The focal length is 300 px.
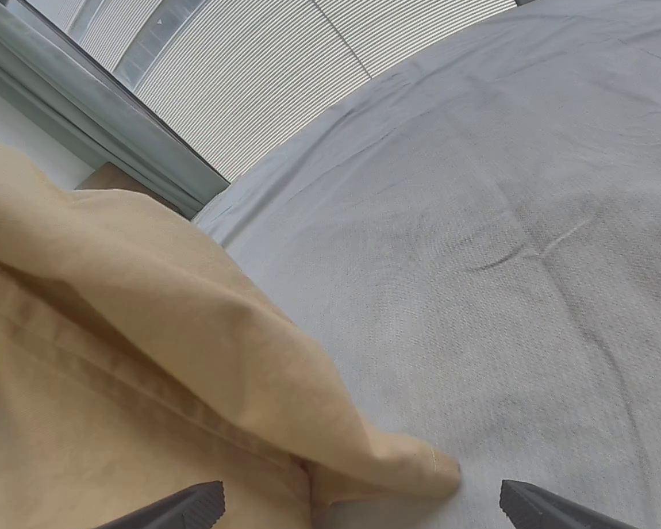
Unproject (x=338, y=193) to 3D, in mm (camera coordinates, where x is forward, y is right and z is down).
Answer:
(381, 10, -90)

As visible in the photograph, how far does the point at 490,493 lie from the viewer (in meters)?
0.087

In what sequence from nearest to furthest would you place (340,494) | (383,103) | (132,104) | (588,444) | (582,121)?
(588,444), (340,494), (582,121), (383,103), (132,104)

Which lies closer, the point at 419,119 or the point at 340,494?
the point at 340,494

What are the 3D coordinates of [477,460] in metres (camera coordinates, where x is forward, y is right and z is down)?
(0.100, 0.063, 0.082)

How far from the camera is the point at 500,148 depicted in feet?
0.762

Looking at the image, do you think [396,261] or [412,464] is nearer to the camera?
[412,464]

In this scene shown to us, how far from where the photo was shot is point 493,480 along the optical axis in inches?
3.52

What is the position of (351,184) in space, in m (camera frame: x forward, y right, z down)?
(0.373, 0.025, -0.100)

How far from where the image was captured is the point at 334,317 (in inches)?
9.00

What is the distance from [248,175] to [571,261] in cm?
108.8

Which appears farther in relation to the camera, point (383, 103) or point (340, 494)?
point (383, 103)

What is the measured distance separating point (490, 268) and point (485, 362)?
6.0 cm

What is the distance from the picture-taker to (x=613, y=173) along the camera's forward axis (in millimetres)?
141

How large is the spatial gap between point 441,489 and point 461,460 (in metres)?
0.016

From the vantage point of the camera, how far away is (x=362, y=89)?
847 mm

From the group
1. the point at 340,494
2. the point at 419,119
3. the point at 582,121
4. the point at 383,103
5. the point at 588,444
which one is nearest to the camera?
the point at 588,444

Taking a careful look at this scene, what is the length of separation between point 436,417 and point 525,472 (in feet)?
0.165

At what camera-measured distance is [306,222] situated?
1.262 ft

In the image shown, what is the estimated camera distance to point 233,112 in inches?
45.00

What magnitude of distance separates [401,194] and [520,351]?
194mm

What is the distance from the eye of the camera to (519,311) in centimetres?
13.3
